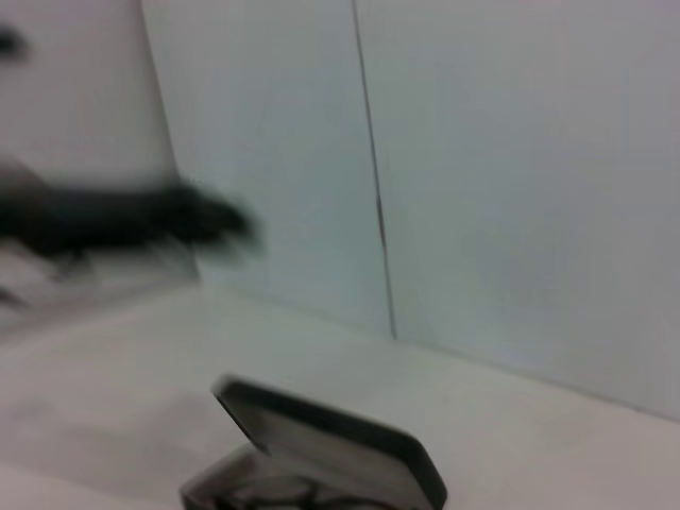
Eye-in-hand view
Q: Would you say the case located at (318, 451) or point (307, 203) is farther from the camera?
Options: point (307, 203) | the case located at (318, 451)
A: point (307, 203)
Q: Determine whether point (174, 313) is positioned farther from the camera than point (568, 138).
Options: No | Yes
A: Yes
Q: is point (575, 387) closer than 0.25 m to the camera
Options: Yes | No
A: No
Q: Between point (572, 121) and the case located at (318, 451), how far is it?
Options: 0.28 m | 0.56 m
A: 0.28 m
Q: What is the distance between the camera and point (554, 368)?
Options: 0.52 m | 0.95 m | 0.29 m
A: 0.52 m
